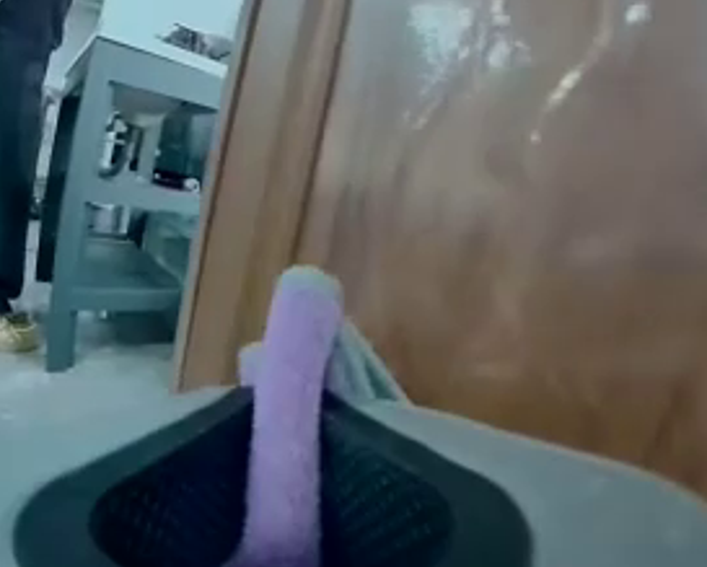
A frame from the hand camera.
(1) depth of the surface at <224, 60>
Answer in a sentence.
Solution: In camera coordinates, the surface at <224, 60> has a depth of 2.019 metres.
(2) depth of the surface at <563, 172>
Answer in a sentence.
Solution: In camera coordinates, the surface at <563, 172> has a depth of 0.082 metres.
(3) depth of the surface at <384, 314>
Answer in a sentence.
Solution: In camera coordinates, the surface at <384, 314> has a depth of 0.117 metres.
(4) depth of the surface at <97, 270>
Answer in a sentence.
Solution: In camera coordinates, the surface at <97, 270> has a depth of 0.917 metres.
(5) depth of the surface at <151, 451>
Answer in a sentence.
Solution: In camera coordinates, the surface at <151, 451> has a depth of 0.072 metres.
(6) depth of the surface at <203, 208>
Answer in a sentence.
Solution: In camera coordinates, the surface at <203, 208> has a depth of 0.174 metres.
